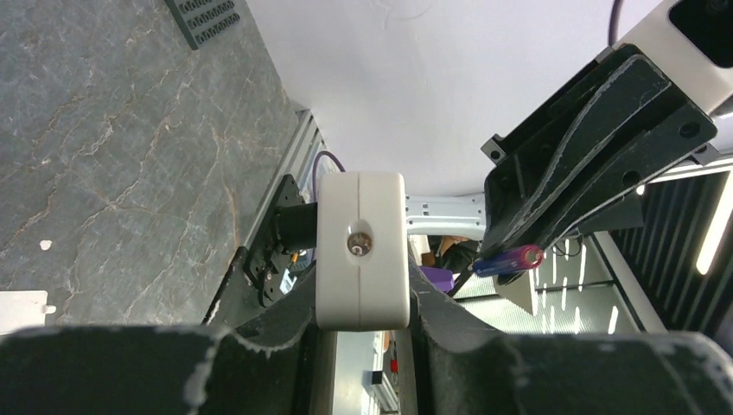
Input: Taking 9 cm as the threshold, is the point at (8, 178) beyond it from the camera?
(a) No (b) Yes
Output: b
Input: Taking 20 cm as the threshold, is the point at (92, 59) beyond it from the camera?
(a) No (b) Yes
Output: b
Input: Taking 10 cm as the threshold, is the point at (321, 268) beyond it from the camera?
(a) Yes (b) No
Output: b
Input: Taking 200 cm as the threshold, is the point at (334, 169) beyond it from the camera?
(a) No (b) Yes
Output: a
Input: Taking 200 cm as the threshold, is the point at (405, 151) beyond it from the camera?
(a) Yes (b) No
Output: b
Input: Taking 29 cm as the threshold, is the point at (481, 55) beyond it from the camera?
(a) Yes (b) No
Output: a
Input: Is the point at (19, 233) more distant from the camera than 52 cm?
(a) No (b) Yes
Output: a
